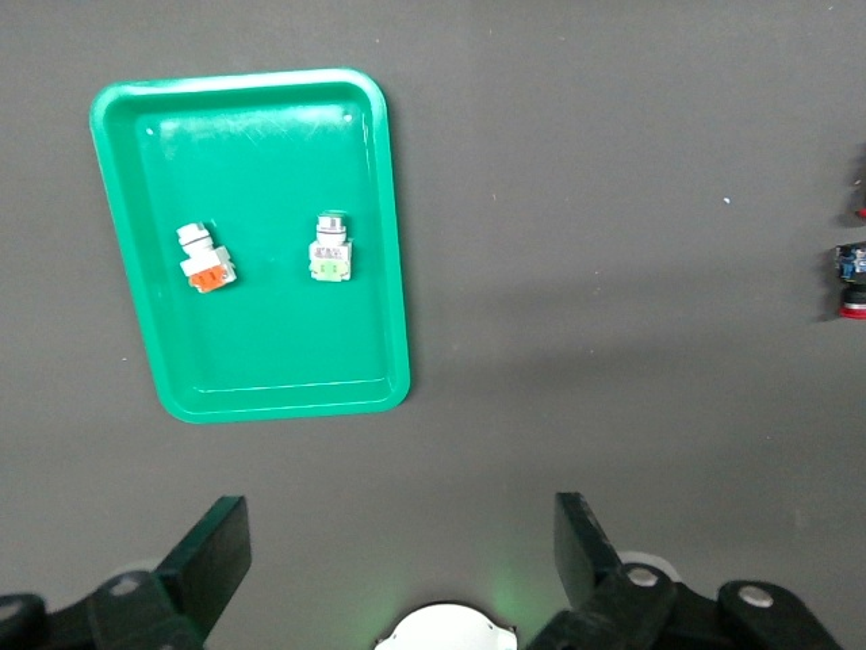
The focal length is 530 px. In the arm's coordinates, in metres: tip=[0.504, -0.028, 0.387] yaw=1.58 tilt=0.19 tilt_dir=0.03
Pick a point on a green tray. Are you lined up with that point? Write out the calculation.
Green tray: pixel (248, 155)
Going straight down, the gripper lands at: (424, 284)
Error right in the picture ~ -0.166 m
Error up in the picture ~ 0.132 m
Picture right, in the arm's axes = (cos(yaw), sin(yaw)) = (cos(1.58), sin(1.58)) = (-0.009, 1.000)
Picture up, in the arm's axes = (-sin(yaw), cos(yaw)) = (-1.000, -0.009)
Move = error right * picture right + error up * picture up = -0.166 * (-0.009, 1.000) + 0.132 * (-1.000, -0.009) = (-0.131, -0.167) m
New position = tip + move = (0.504, -0.028) + (-0.131, -0.167) = (0.373, -0.195) m
Distance to move = sqrt((-0.131)**2 + (-0.167)**2) = 0.212 m
Lined up (within 0.02 m)? 0.212 >= 0.02, so no
